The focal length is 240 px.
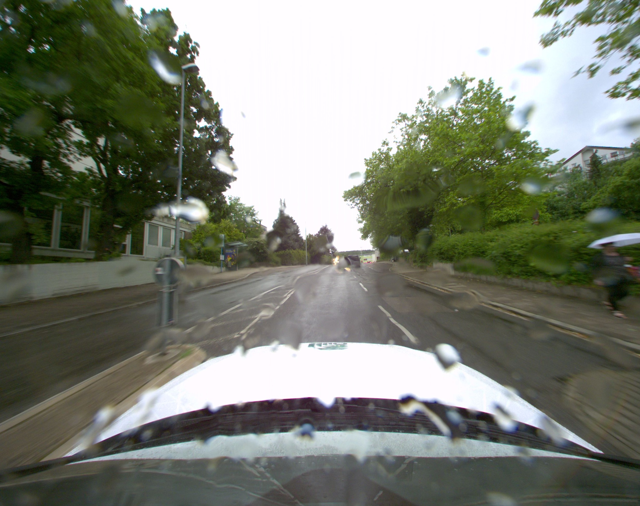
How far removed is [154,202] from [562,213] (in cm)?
5984

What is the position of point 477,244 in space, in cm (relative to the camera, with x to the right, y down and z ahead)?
(777, -34, 1216)

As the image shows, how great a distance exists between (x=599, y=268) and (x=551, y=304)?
55.9 inches

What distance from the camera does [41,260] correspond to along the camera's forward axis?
871 centimetres

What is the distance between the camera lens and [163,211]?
1349cm

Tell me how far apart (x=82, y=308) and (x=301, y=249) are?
54.5m

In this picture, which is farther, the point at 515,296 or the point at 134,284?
the point at 134,284

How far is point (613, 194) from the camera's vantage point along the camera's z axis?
83.1ft

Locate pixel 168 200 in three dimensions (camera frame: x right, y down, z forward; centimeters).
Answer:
(-901, -290, 1382)

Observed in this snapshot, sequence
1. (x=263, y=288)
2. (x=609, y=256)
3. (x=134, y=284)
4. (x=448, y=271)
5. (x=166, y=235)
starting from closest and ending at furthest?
(x=609, y=256)
(x=263, y=288)
(x=134, y=284)
(x=448, y=271)
(x=166, y=235)

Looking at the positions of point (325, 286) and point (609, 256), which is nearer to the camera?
point (609, 256)

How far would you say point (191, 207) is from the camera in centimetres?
1442

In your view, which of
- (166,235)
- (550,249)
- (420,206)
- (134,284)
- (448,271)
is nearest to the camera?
(550,249)

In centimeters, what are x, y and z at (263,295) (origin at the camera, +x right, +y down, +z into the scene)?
(-240, 169, 943)

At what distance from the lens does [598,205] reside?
2713 centimetres

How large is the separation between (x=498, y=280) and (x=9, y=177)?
18.4 meters

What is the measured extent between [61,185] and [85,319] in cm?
613

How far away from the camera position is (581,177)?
4869 cm

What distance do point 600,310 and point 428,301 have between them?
147 inches

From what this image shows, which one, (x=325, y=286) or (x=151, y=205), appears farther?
(x=151, y=205)

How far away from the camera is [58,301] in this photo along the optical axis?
8.34 m

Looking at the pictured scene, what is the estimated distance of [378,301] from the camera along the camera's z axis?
7.70 m

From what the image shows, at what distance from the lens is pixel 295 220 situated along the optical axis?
62.6 meters
